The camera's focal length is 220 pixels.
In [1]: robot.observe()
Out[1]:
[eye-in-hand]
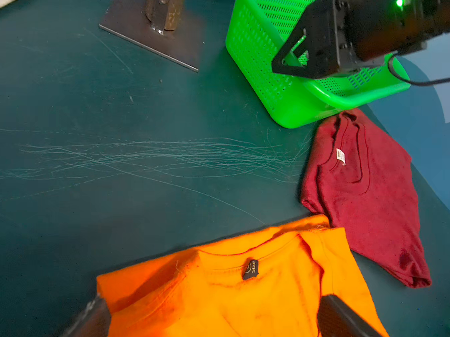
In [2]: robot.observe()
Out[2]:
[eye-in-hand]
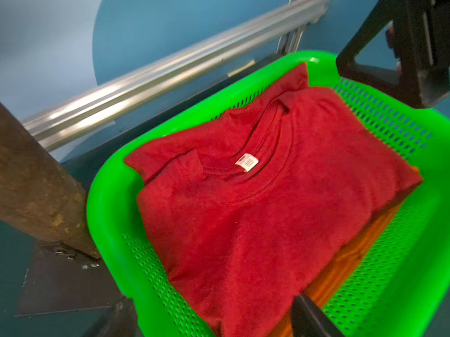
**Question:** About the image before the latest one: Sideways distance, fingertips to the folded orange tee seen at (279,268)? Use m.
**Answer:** right 0.067 metres

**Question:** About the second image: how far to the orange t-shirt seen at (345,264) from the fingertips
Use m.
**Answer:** 0.221 metres

